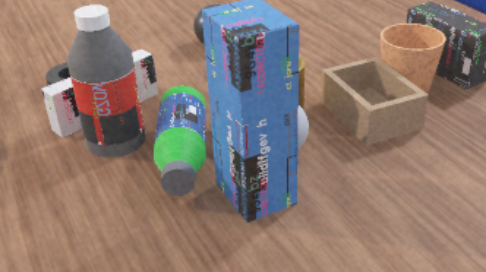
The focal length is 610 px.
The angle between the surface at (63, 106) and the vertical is 1°.
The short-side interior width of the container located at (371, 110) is 2.1 in.
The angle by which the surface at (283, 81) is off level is 90°.
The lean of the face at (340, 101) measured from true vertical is 0°.
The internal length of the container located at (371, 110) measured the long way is 3.2 in.
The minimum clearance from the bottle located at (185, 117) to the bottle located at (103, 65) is 0.6 in.
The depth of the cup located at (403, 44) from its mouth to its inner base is 2.3 in.
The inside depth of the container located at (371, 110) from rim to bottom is 1.3 in.
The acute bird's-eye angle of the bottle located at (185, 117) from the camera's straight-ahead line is 1°.
